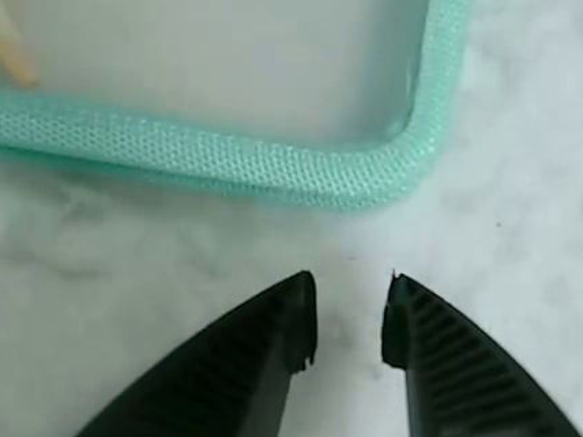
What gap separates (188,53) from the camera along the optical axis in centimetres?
17.0

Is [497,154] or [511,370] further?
[497,154]

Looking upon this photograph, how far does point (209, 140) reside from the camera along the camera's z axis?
0.497 feet

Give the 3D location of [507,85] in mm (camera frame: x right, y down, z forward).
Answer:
(65, -40, 178)

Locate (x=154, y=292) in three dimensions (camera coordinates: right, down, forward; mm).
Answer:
(-35, 19, 163)

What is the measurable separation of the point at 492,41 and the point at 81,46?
117 millimetres

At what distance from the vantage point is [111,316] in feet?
0.53

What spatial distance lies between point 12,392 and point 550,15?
0.596 feet

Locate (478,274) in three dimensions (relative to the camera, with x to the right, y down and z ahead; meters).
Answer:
(0.053, 0.016, 0.171)

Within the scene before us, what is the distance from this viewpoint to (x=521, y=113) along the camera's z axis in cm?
17.7

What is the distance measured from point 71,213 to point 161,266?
2.6 centimetres

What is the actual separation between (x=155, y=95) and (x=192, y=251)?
0.04 metres

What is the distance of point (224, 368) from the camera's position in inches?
4.05

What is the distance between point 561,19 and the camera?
18.0cm

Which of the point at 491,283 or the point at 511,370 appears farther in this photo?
the point at 491,283

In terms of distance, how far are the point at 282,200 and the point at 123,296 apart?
47 millimetres

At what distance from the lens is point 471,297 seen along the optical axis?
170 millimetres

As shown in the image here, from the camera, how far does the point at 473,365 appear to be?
0.10m

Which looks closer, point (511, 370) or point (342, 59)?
point (511, 370)

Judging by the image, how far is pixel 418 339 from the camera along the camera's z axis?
114 millimetres
